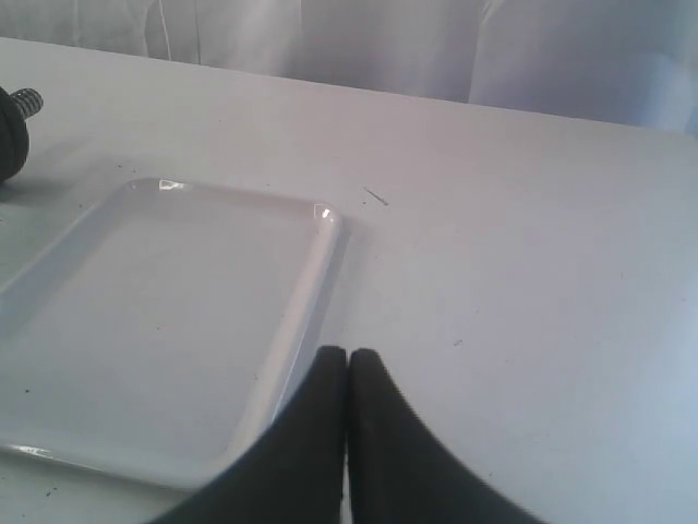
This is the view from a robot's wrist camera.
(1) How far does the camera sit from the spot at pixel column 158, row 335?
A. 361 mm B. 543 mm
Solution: A.
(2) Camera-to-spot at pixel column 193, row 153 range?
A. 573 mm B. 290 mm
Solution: A.
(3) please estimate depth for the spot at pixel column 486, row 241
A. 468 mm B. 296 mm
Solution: A.
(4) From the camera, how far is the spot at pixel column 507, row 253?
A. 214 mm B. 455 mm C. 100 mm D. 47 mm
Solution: B.
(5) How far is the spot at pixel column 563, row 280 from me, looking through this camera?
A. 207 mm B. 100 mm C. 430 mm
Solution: C.
